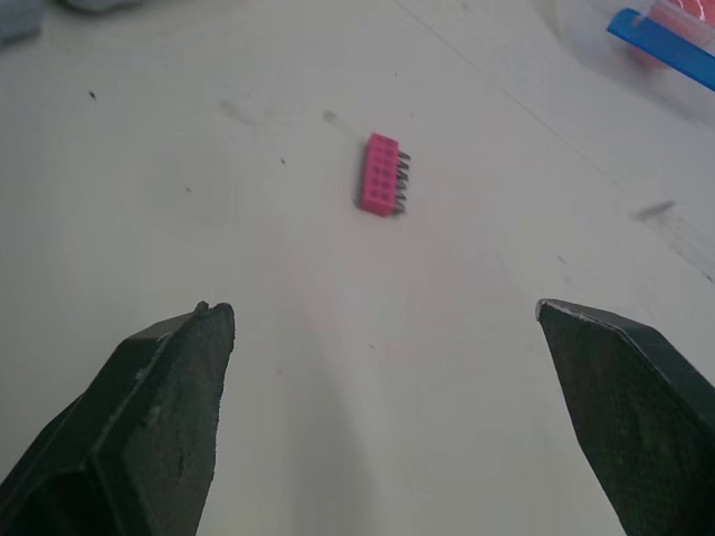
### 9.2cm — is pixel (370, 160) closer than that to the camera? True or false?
false

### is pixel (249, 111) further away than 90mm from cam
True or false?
true

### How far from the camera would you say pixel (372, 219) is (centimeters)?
21.2cm

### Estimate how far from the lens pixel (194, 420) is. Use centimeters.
7.4cm

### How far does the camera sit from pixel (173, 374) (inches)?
2.6in

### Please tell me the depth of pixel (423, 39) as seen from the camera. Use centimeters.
31.6cm

